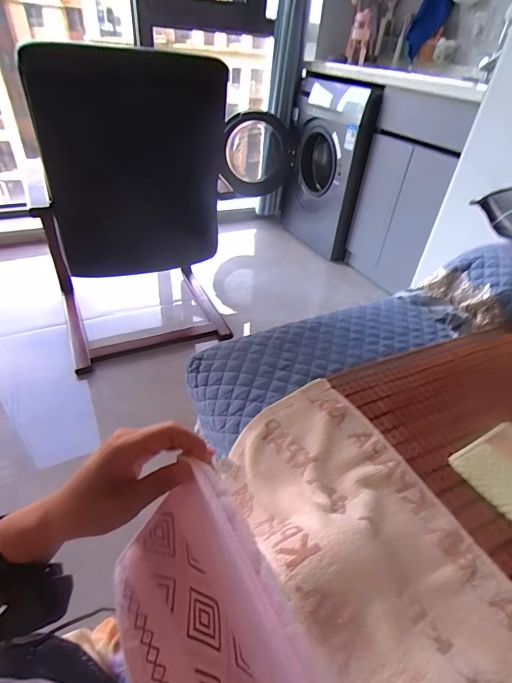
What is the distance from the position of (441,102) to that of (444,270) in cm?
77.7

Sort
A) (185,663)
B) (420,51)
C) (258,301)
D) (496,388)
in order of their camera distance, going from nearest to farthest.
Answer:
(185,663)
(496,388)
(420,51)
(258,301)

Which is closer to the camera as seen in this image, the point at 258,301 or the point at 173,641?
the point at 173,641

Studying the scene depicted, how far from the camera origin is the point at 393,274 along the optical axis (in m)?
1.811

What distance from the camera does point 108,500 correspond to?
10.32 inches

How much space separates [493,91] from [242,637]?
1.610 m

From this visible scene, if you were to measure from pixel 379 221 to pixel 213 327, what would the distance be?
3.103 feet

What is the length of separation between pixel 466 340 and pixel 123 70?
0.941 meters

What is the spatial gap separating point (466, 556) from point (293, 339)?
0.494 meters

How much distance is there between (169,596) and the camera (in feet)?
0.965

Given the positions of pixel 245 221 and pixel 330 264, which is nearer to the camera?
pixel 330 264

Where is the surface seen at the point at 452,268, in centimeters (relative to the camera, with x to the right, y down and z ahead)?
(53.9, -20.1, 102.4)

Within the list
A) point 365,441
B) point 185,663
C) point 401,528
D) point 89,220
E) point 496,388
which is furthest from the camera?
point 89,220

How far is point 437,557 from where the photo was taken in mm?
498

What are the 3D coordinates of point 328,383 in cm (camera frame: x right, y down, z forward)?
(13.9, 8.0, 71.7)

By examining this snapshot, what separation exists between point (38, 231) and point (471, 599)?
6.827ft

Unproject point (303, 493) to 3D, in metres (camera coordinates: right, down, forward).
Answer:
(0.070, 0.224, 0.549)

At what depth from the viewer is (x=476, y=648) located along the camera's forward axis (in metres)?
0.425

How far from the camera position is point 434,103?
1.400 meters

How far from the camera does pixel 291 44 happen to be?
169.1 centimetres

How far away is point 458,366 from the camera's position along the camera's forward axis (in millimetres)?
801

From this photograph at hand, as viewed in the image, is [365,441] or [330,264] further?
[330,264]

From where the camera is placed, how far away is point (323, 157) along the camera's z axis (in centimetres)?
189.3
